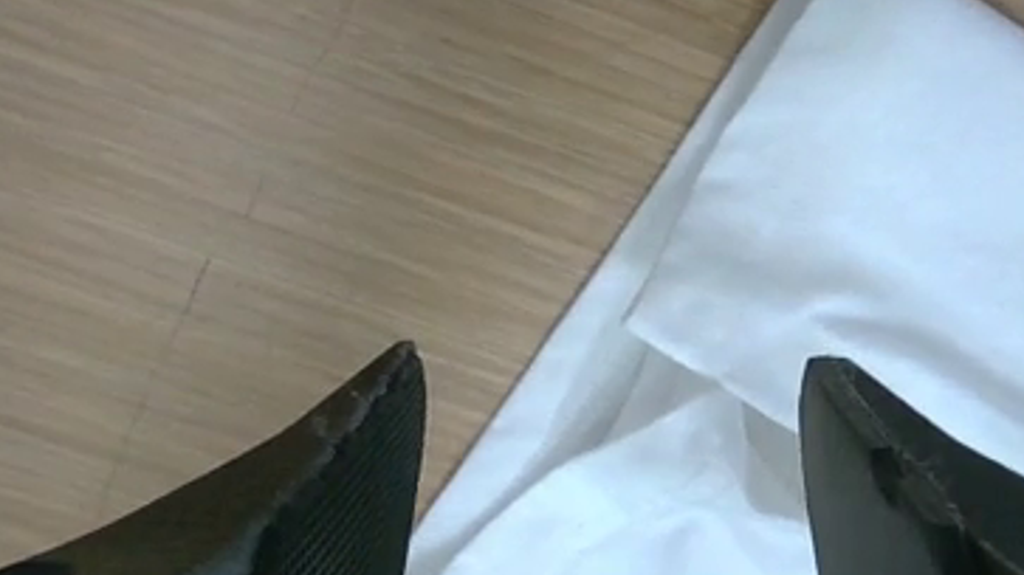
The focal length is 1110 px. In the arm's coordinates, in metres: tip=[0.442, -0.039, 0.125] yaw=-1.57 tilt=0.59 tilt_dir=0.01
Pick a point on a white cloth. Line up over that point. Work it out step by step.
White cloth: pixel (904, 193)
Going straight down, the gripper lands at: (628, 185)
Gap right in the image ≈ 0.063 m
Gap up in the image ≈ -0.001 m
Image right, in the arm's axes = (cos(yaw), sin(yaw)) = (cos(-1.57), sin(-1.57)) = (0.001, -1.000)
Image up, in the arm's axes = (-sin(yaw), cos(yaw)) = (1.000, 0.001)
Move = gap right · image right + gap up · image up = 0.063 · (0.001, -1.000) + (-0.001) · (1.000, 0.001) = (-0.001, -0.063) m
New position = tip + move = (0.442, -0.039) + (-0.001, -0.063) = (0.441, -0.102) m
Distance to move = √((-0.001)² + (-0.063)²) = 0.063 m
Lined up before moving (within 0.02 m)? 0.063 ≥ 0.02, so no
